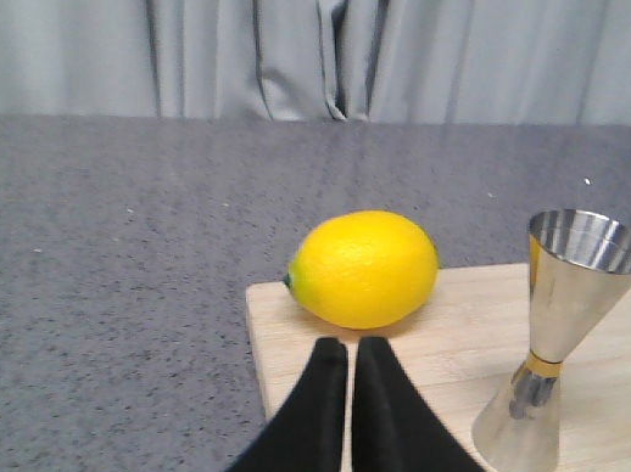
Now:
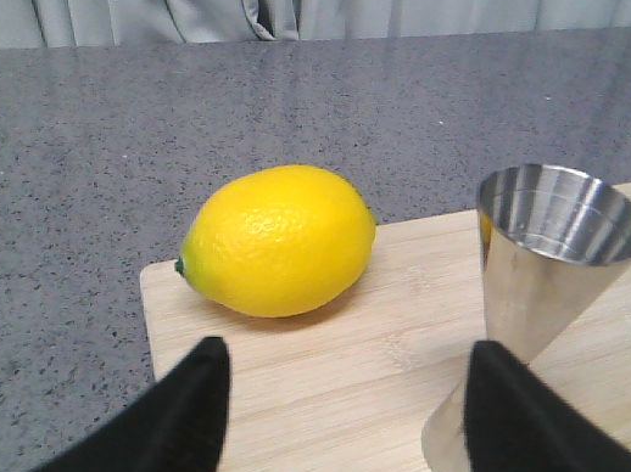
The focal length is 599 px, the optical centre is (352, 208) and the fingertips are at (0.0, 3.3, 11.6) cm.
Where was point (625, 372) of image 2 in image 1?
out of view
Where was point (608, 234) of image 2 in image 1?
[622, 259]
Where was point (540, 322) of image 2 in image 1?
[571, 322]
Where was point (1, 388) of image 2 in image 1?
[138, 369]
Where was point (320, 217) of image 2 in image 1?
[400, 248]
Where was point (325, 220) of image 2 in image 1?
[403, 252]
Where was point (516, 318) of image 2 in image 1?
[553, 317]
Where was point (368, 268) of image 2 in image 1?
[429, 301]
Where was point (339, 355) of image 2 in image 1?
[406, 364]
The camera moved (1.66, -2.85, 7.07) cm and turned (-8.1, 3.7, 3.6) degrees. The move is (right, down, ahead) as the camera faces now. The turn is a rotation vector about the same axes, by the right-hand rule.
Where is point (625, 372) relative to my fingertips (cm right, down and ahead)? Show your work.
Match in image 1: out of view, so can't triangulate
Depth ≈ 27.5 cm
Right of the camera = (x − centre x) × depth ÷ focal length = (625 − 352) × 27.5 ÷ 599 = 12.5 cm
Down from the camera = (y − centre y) × depth ÷ focal length = (372 − 208) × 27.5 ÷ 599 = 7.5 cm
From the fingertips = (right, down, depth) − fingertips = (12.5, 7.5, 27.5) − (0.0, 3.3, 11.6) = (12.5, 4.2, 15.9) cm
Between the fingers? no
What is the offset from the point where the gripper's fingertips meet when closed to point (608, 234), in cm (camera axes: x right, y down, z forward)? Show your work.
Match in image 1: (622, 259)
Lens distortion: small
With the camera's turn undone = (622, 259) rotated by (8.1, -3.7, -3.6) degrees = (577, 159)
Shift in y = 159 − 234 = -75 px
Pixels from centre = 159 − 208 = -49 px
Depth = (focal length × move down − pixels from centre × move ahead) ÷ shift = (599 × (-2.85) − (-49) × 7.07) ÷ (-75) = (-1707.15 − (-346.43)) ÷ (-75) = -1360.72 ÷ (-75) = 18.1 cm
Right of the camera = (x − centre x) × depth ÷ focal length = (608 − 352) × 18.1 ÷ 599 = 7.7 cm
Down from the camera = (y − centre y) × depth ÷ focal length = (234 − 208) × 18.1 ÷ 599 = 0.8 cm
From the fingertips = (right, down, depth) − fingertips = (7.7, 0.8, 18.1) − (0.0, 3.3, 11.6) = (7.7, -2.5, 6.5) cm
Between the fingers? no
